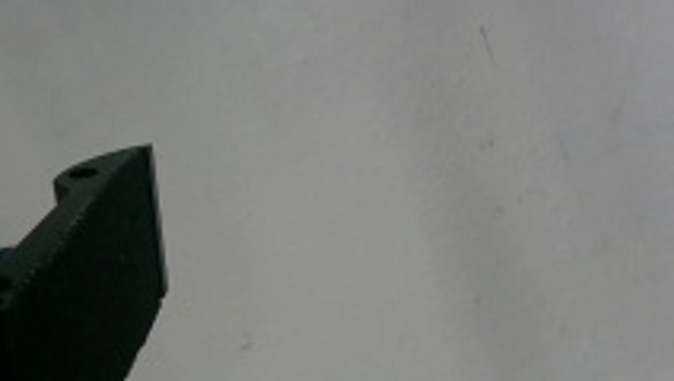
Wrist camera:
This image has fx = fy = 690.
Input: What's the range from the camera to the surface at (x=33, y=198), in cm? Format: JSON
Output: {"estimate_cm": 28.5}
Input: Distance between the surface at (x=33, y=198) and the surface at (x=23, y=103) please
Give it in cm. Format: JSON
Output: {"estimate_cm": 3.9}
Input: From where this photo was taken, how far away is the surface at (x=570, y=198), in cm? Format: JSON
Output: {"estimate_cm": 27.8}
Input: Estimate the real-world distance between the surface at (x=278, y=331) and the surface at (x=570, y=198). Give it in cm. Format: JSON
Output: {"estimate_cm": 13.2}
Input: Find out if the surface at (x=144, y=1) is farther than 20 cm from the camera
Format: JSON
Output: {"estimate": true}
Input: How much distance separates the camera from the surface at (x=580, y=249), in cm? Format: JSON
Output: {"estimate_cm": 28.2}
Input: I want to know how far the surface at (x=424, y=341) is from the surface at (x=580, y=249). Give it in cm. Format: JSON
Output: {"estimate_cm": 7.4}
